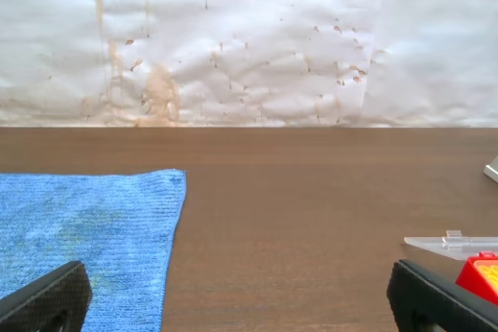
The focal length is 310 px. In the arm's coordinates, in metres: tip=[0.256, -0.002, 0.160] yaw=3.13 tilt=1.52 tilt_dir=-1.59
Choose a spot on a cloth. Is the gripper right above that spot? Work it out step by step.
Cloth: pixel (57, 232)
Going straight down, the gripper lands: below the image
Offset right in the image ≈ -0.205 m
Offset up in the image ≈ 0.188 m
Image right, in the arm's axes = (cos(yaw), sin(yaw)) = (cos(3.13), sin(3.13)) = (-1.000, 0.012)
Image up, in the arm's axes = (-sin(yaw), cos(yaw)) = (-0.012, -1.000)
Move = offset right × image right + offset up × image up = -0.205 × (-1.000, 0.012) + 0.188 × (-0.012, -1.000) = (0.203, -0.190) m
Target = tip + move = (0.256, -0.002) + (0.203, -0.190) = (0.459, -0.192) m
Length of the move = √(0.203² + (-0.190)²) = 0.278 m
Lined up (within 0.02 m)? 0.278 ≥ 0.02, so no
